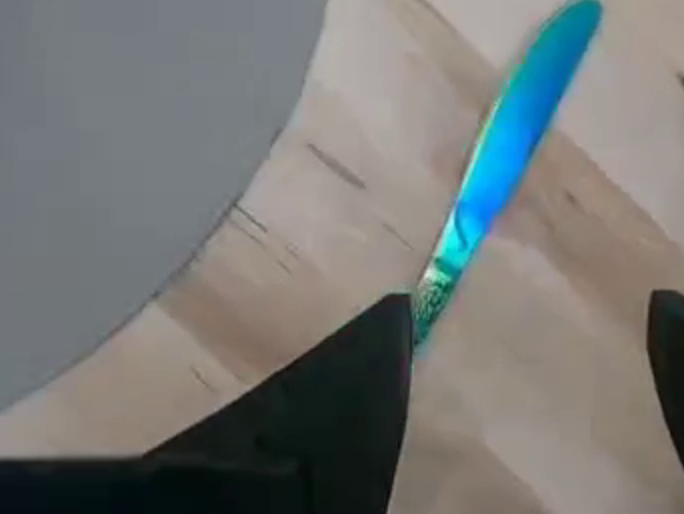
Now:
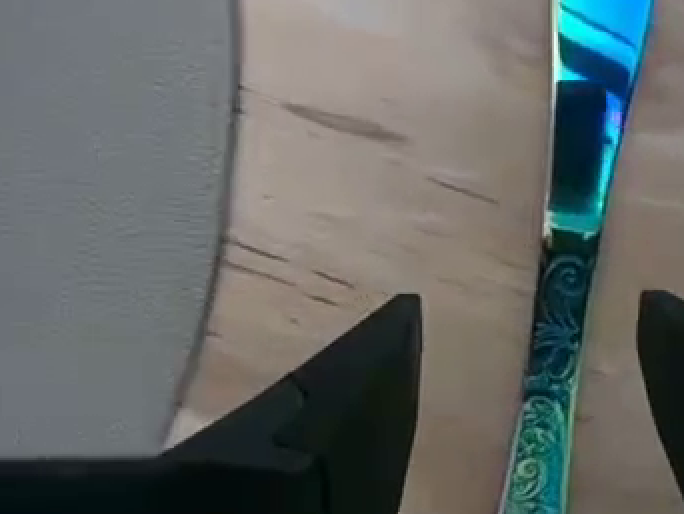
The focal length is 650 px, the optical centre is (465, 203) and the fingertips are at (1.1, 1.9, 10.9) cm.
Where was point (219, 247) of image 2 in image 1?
[229, 208]
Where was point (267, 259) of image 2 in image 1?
[254, 225]
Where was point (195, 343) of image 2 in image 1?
[184, 263]
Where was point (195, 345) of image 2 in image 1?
[183, 264]
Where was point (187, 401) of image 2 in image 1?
[161, 296]
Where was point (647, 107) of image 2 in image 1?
[500, 224]
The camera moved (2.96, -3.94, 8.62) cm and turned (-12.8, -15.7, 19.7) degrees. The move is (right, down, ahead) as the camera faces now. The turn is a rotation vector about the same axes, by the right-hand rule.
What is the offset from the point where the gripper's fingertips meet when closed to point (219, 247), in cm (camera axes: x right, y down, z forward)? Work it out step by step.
Match in image 1: (229, 208)
Lens distortion: small
Without the rotation = (229, 208) rotated by (12.8, 15.7, -19.7) degrees = (403, 113)
Disparity in x = 403 - 219 = 184 px
Pixels from centre = 403 - 465 = -62 px
Depth = (focal length * move right - pixels from centre * move ahead) / disparity = (650 * 2.96 - (-62) * 8.62) / 184 = (1924 - (-534.44)) / 184 = 2458.44 / 184 = 13.4 cm
Right of the camera = (x - centre x) * depth / focal length = (219 - 465) * 13.4 / 650 = -5.1 cm
Down from the camera = (y - centre y) * depth / focal length = (247 - 203) * 13.4 / 650 = 0.9 cm
From the fingertips = (right, down, depth) - fingertips = (-5.1, 0.9, 13.4) - (1.1, 1.9, 10.9) = (-6.2, -1.0, 2.5) cm
Between the fingers? no
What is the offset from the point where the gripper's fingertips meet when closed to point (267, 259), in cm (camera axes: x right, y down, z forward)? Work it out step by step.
Match in image 1: (254, 225)
Lens distortion: small
Without the rotation = (254, 225) rotated by (12.8, 15.7, -19.7) degrees = (430, 121)
Disparity in x = 430 - 267 = 163 px
Pixels from centre = 430 - 465 = -35 px
Depth = (focal length * move right - pixels from centre * move ahead) / disparity = (650 * 2.96 - (-35) * 8.62) / 163 = (1924 - (-301.7)) / 163 = 2225.7 / 163 = 13.7 cm
Right of the camera = (x - centre x) * depth / focal length = (267 - 465) * 13.7 / 650 = -4.2 cm
Down from the camera = (y - centre y) * depth / focal length = (259 - 203) * 13.7 / 650 = 1.2 cm
From the fingertips = (right, down, depth) - fingertips = (-4.2, 1.2, 13.7) - (1.1, 1.9, 10.9) = (-5.3, -0.7, 2.8) cm
Between the fingers? no
